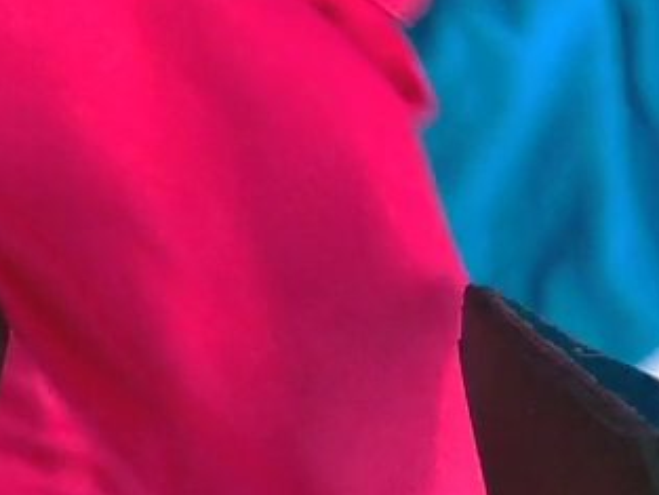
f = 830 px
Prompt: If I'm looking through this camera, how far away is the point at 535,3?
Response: 17.7 centimetres

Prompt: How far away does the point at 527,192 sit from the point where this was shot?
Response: 19.0 centimetres

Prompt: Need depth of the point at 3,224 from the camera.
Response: 14.9 centimetres

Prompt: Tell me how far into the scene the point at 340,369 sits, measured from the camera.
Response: 15.9 centimetres

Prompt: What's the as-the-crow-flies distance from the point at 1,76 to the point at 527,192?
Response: 11.5 centimetres

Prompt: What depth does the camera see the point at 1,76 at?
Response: 14.5 centimetres

